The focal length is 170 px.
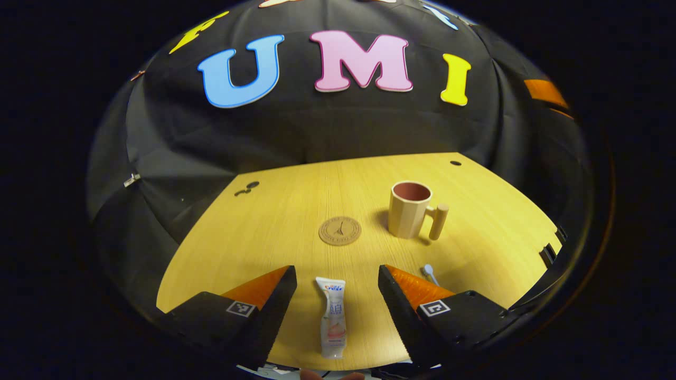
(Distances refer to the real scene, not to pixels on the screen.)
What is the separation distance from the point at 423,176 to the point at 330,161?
0.367 metres

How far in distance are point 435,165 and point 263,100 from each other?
2.269 ft

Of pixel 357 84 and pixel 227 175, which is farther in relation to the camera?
pixel 227 175

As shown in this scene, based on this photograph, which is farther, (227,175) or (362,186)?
(227,175)

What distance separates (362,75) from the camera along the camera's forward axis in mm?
439

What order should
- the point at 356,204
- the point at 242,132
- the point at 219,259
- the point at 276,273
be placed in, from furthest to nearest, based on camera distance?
the point at 242,132
the point at 356,204
the point at 219,259
the point at 276,273

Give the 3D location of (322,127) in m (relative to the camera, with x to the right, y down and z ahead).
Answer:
(-0.058, -0.276, 0.570)

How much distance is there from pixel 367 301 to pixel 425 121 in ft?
2.297

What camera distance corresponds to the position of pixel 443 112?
527 millimetres

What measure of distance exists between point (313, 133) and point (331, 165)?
15.5 cm

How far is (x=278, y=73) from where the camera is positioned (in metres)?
0.394

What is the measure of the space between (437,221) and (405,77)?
1.911ft

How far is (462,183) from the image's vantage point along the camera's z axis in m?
0.460

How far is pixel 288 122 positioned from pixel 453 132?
2.289 feet

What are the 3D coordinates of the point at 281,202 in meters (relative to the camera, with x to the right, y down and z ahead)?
(-0.160, 0.026, 0.453)

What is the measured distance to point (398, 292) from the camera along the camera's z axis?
9.4cm

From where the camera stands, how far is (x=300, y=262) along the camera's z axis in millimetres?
277

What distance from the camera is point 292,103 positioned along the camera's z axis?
48.8cm

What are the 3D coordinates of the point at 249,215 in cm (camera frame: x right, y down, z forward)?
(-24.2, 6.4, 41.0)

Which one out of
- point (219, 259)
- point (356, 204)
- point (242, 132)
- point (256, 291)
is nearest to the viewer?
point (256, 291)

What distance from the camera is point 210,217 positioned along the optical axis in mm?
404

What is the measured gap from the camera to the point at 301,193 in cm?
48.7

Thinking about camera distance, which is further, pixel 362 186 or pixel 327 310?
pixel 362 186
